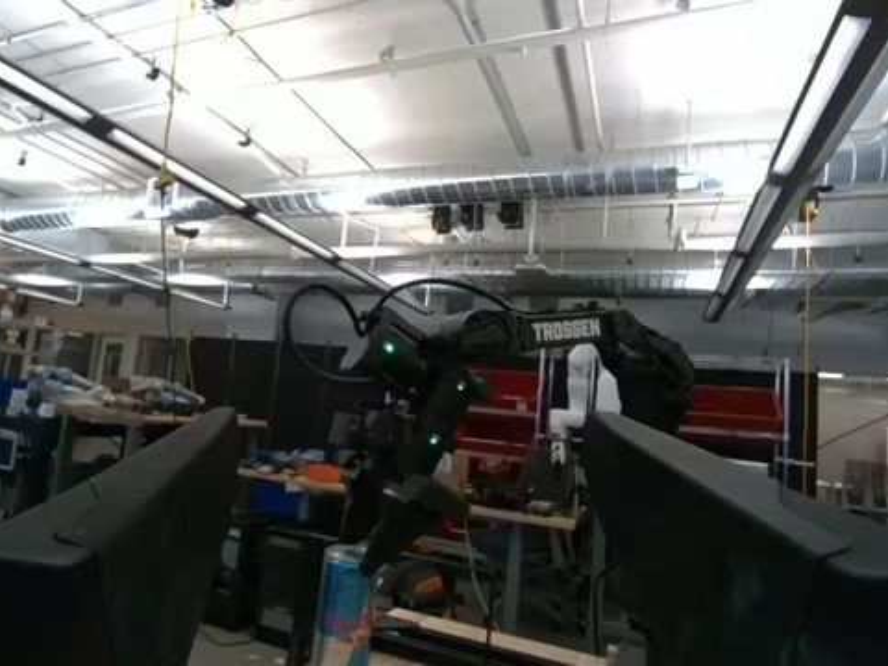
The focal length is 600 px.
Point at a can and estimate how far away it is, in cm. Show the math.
Pixel: (345, 602)
Edge pixels: (318, 603), (374, 608)
Size in pixels = √((374 − 318)² + (608 − 603)²) = 56 px
True size ≈ 5.0 cm
Distance from the camera = focal length × true size / size in pixels = 600 × 5.0 / 56 = 53.6 cm
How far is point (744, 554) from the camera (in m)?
0.07
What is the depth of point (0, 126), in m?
4.01
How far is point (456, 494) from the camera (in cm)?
50.1
